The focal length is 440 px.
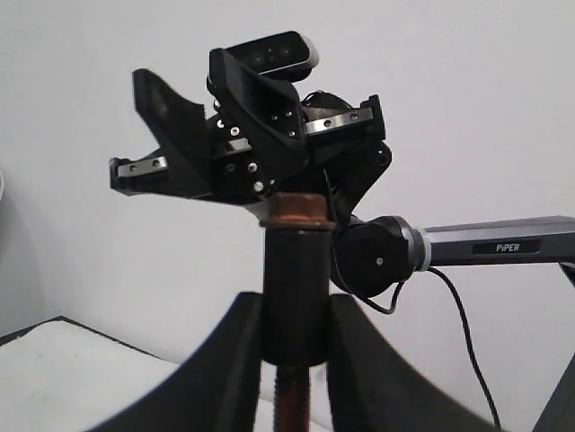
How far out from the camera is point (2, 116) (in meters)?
0.81

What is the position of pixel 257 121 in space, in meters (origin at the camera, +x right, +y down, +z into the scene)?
(-0.014, -0.034, 0.204)

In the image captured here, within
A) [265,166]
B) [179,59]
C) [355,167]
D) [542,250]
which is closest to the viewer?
[265,166]

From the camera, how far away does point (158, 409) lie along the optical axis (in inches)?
2.58

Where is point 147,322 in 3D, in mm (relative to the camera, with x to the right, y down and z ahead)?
(-254, 228, 809)

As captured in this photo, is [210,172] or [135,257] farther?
[135,257]

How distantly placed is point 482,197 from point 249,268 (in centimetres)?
38.7

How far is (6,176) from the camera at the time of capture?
0.83 m

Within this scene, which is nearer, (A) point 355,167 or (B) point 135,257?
(A) point 355,167

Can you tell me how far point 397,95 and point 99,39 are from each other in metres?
0.51

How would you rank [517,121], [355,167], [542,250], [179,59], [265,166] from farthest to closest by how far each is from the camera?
[179,59] → [517,121] → [542,250] → [355,167] → [265,166]

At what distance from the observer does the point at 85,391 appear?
0.64 meters

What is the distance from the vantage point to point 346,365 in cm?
8.9

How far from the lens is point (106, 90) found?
2.532 feet

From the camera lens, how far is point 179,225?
2.559 ft

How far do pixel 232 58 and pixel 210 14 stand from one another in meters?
0.58

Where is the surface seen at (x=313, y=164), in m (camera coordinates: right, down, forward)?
(0.015, -0.019, 0.260)

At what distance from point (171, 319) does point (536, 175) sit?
63.6 centimetres

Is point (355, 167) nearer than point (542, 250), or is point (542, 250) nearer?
point (355, 167)

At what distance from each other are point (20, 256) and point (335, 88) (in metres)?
0.66

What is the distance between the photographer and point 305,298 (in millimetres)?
107

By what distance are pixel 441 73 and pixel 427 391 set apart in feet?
2.08

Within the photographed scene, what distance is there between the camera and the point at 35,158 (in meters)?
0.81
